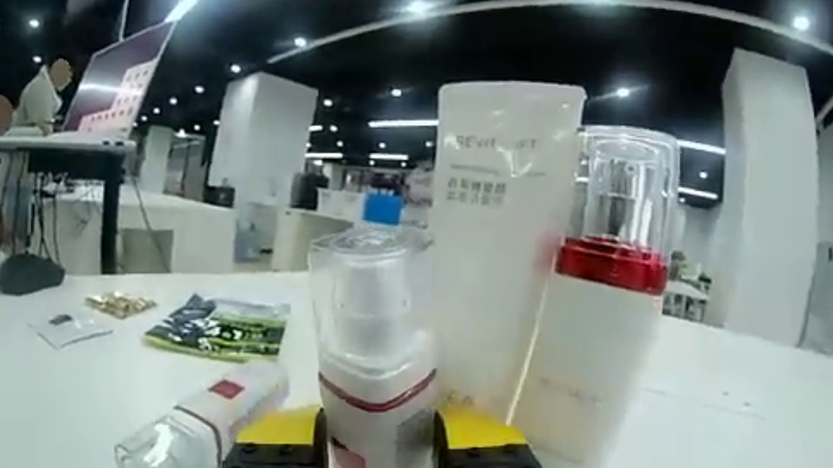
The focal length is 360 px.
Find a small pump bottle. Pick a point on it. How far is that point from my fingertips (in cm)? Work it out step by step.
Where the fingertips would meet: at (411, 400), depth ≈ 12.8 cm
Small pump bottle: at (372, 382), depth ≈ 9.1 cm
Ahead = object depth - fingertip depth = 9.1 - 12.8 = -3.7 cm
Right of the fingertips ≈ -1.4 cm
Down from the fingertips ≈ -2.1 cm
Straight-line distance = √(ahead² + right² + down²) = √((-3.7)² + (-1.4)² + (-2.1)²) = 4.5 cm
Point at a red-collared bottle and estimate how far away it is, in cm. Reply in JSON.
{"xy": [599, 320], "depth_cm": 9.0}
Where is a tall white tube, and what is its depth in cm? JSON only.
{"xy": [505, 252], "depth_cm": 11.8}
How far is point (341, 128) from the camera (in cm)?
512.8
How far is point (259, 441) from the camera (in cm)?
8.7
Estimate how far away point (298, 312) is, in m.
0.402
